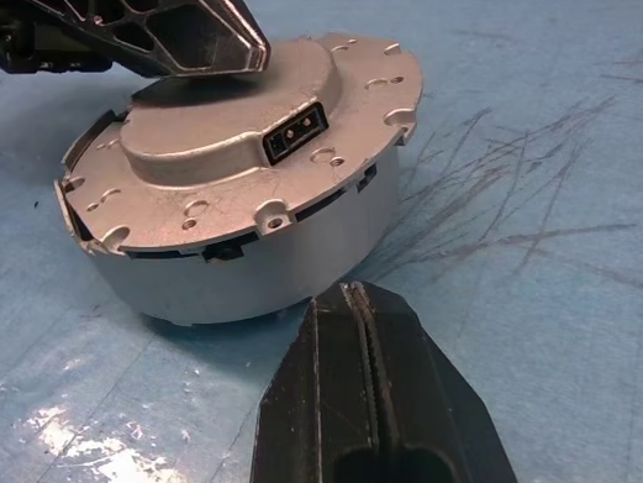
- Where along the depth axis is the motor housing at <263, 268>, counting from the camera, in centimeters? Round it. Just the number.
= 10
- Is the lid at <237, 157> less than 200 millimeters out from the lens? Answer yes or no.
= Yes.
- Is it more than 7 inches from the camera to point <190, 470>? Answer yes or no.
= No.
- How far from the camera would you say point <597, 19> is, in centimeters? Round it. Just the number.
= 22
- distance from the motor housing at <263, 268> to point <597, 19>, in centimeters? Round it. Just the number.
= 20
